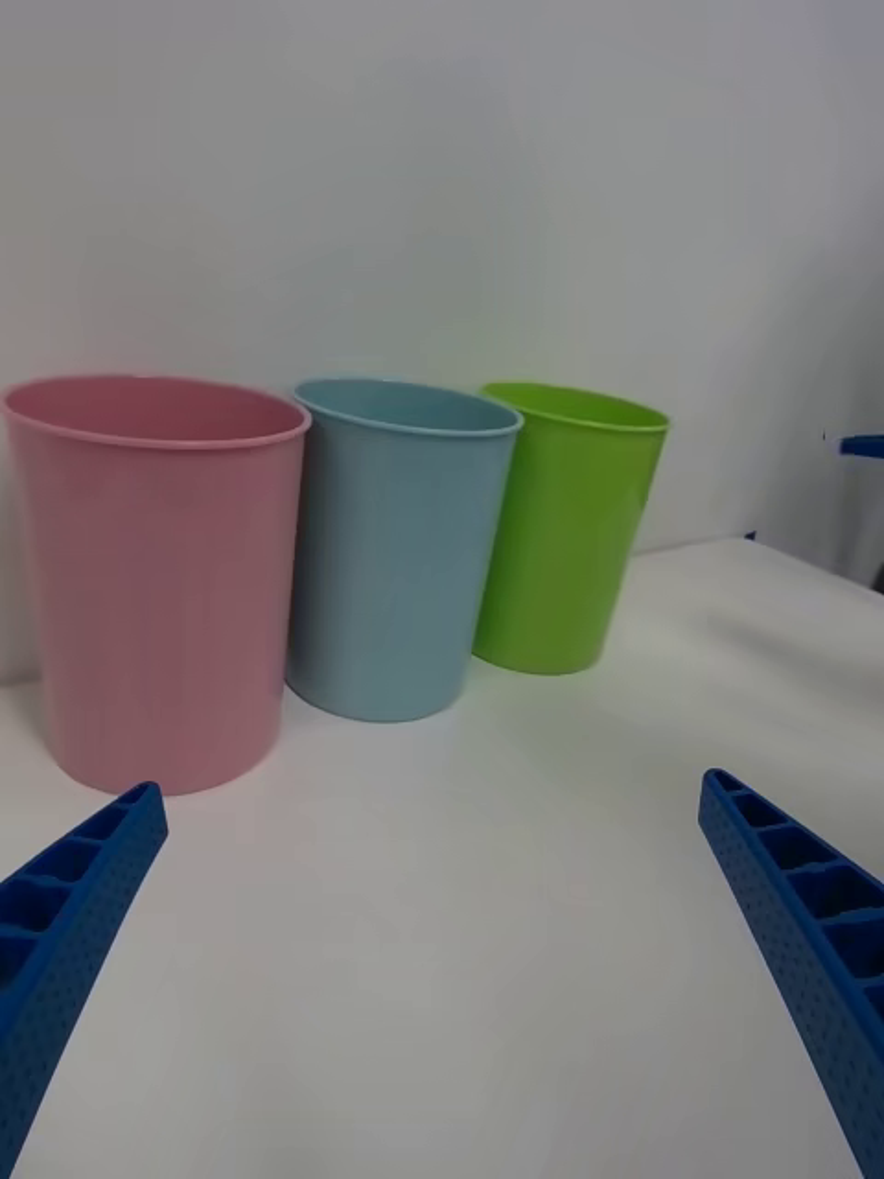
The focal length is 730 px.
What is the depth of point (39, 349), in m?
0.46
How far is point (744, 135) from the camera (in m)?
0.74
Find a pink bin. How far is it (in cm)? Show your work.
Pixel: (159, 571)
Opposite edges: (32, 585), (290, 585)
Size in the image = 290 - 32 = 258 px
True size ≈ 14.3 cm
Depth = focal length * true size / size in the image = 730 * 14.3 / 258 = 40.5 cm
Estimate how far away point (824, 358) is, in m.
1.00
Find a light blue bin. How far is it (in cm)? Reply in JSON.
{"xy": [400, 542], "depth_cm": 47.8}
